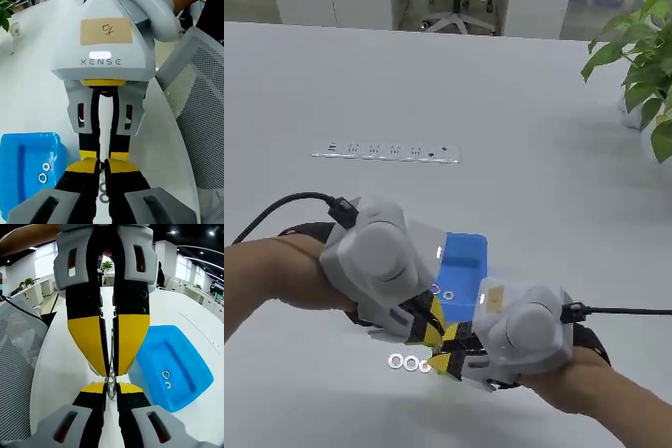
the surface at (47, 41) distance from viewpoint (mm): 403
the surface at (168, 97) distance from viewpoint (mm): 323
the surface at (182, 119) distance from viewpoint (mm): 333
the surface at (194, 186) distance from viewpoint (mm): 182
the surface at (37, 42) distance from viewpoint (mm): 407
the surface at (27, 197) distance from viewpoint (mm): 165
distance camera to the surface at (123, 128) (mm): 140
